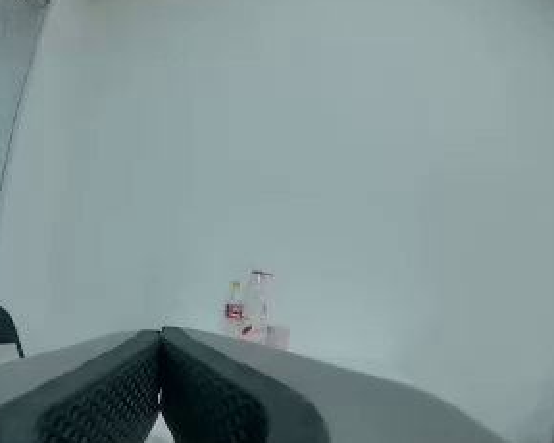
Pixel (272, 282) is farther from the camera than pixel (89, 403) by 1.026 meters.
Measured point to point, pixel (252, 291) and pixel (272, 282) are 0.079 meters apart.
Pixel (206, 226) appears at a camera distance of 1.109 meters.
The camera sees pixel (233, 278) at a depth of 1.089 meters.
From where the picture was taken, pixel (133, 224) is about 1.110 meters away.
